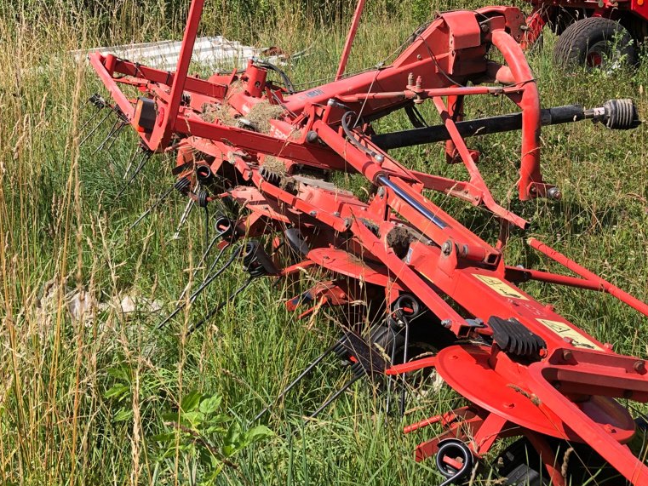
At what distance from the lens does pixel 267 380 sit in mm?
2924

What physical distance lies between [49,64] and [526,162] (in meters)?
3.98

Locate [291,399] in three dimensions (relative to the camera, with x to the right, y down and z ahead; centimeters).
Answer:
(-11, 54, 288)

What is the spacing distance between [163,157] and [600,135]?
2.88 meters

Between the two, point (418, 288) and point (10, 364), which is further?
point (418, 288)

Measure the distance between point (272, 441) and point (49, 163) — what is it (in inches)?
122

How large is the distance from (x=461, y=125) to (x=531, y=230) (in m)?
0.80

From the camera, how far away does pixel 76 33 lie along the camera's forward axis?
661 centimetres

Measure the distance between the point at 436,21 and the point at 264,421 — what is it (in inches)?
83.9

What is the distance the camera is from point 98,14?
25.3ft

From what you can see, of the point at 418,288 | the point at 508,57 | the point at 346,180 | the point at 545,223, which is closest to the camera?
the point at 418,288

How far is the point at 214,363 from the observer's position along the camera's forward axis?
285 cm

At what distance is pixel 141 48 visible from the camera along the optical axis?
725cm

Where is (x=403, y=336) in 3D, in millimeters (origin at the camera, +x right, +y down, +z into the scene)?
(271, 320, 2825)

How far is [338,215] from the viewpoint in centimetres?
311

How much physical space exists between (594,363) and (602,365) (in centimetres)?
2

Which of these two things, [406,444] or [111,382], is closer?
[406,444]

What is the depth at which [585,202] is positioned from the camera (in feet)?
14.7

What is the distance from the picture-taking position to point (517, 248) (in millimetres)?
4096

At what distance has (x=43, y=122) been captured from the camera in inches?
164

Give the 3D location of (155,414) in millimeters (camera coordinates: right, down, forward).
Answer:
(-550, 560, 2733)

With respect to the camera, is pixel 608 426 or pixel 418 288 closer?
pixel 608 426

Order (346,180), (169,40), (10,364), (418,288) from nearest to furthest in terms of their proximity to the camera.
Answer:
1. (10,364)
2. (418,288)
3. (346,180)
4. (169,40)
